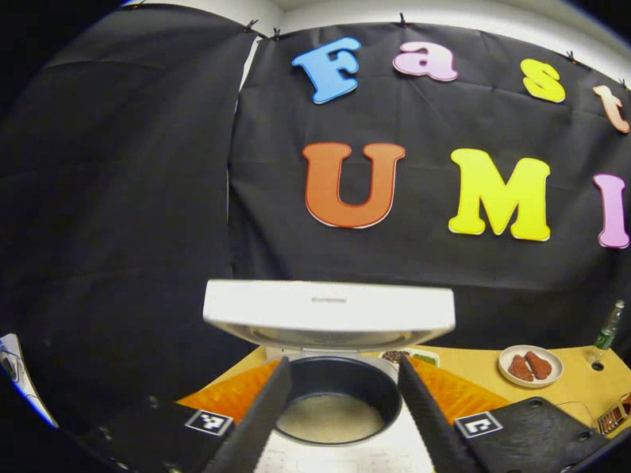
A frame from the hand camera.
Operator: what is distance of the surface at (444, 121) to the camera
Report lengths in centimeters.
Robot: 61.8
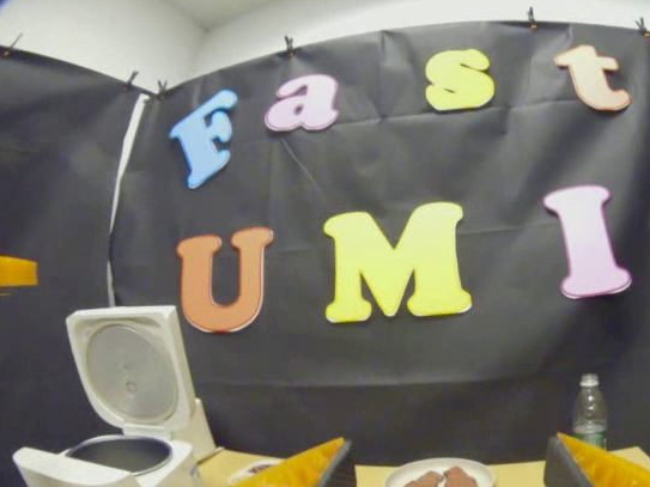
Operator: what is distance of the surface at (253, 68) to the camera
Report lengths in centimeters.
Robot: 121.2
